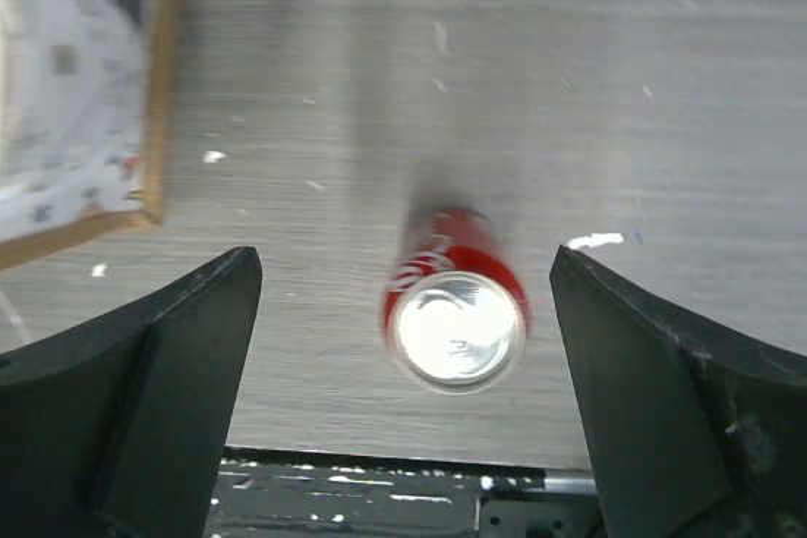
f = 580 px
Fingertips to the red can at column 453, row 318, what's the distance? 9.4 centimetres
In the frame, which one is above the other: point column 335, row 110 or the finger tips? point column 335, row 110
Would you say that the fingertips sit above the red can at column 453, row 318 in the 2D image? yes
